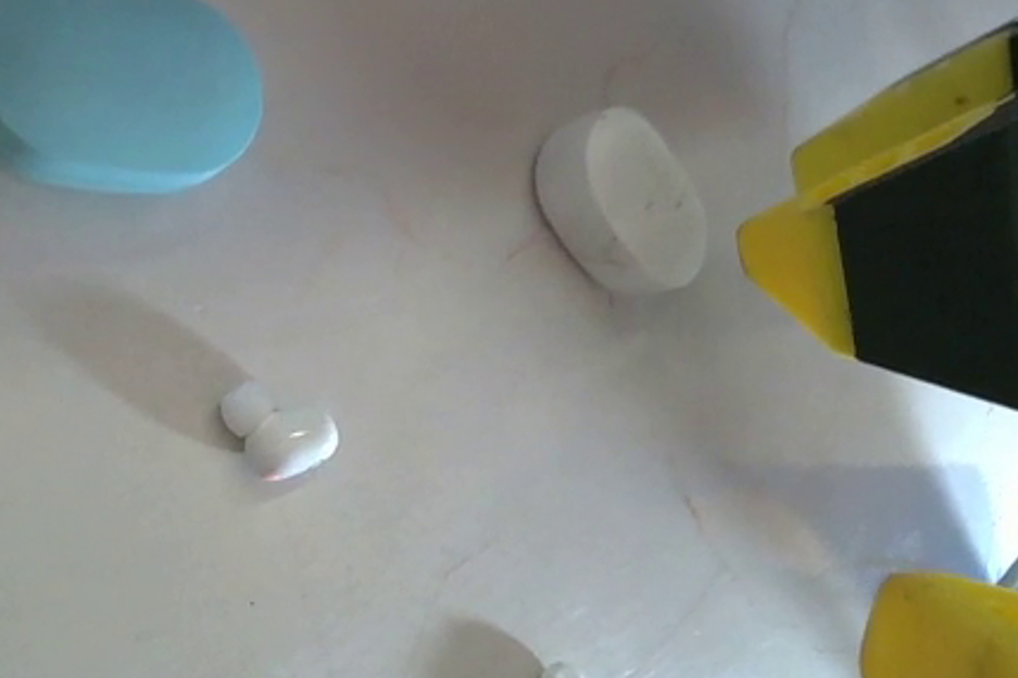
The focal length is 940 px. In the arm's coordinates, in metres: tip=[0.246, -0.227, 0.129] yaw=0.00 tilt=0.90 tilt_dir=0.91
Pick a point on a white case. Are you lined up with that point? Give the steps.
White case: pixel (621, 198)
Going straight down, the gripper lands at: (40, 556)
Offset right in the image ≈ 0.147 m
Offset up in the image ≈ 0.091 m
Image right, in the arm's axes = (cos(yaw), sin(yaw)) = (cos(0.00), sin(0.00)) = (1.000, 0.000)
Image up, in the arm's axes = (-sin(yaw), cos(yaw)) = (0.000, 1.000)
Move = offset right × image right + offset up × image up = 0.147 × (1.000, 0.000) + 0.091 × (0.000, 1.000) = (0.147, 0.091) m
Target = tip + move = (0.246, -0.227) + (0.147, 0.091) = (0.393, -0.136) m
Distance to move = √(0.147² + 0.091²) = 0.173 m
Lined up (within 0.02 m)? 0.173 ≥ 0.02, so no
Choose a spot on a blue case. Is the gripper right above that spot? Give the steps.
Blue case: pixel (110, 82)
Going straight down, the gripper lands at: (40, 556)
Offset right in the image ≈ -0.002 m
Offset up in the image ≈ 0.088 m
Image right, in the arm's axes = (cos(yaw), sin(yaw)) = (cos(0.00), sin(0.00)) = (1.000, 0.000)
Image up, in the arm's axes = (-sin(yaw), cos(yaw)) = (0.000, 1.000)
Move = offset right × image right + offset up × image up = -0.002 × (1.000, 0.000) + 0.088 × (0.000, 1.000) = (-0.002, 0.088) m
Target = tip + move = (0.246, -0.227) + (-0.002, 0.088) = (0.244, -0.139) m
Distance to move = √((-0.002)² + 0.088²) = 0.088 m
Lined up (within 0.02 m)? 0.088 ≥ 0.02, so no
